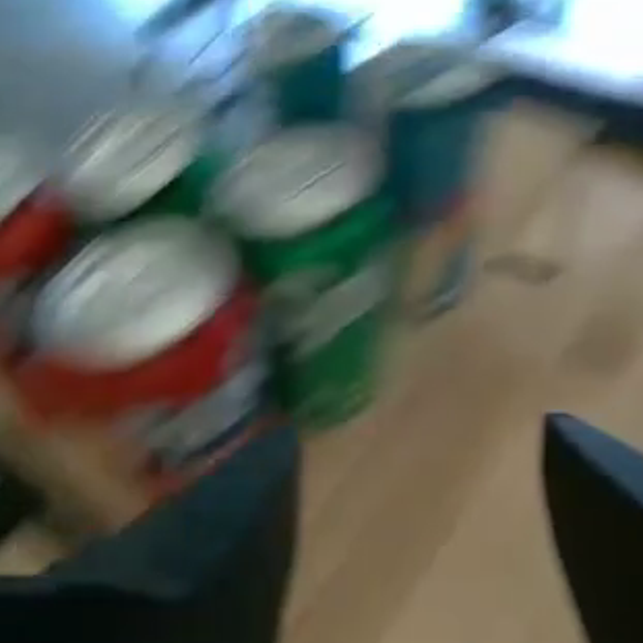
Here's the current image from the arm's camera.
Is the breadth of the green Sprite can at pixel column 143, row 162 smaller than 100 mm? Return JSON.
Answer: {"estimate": true}
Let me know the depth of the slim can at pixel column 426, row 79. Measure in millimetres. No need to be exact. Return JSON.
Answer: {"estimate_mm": 269}
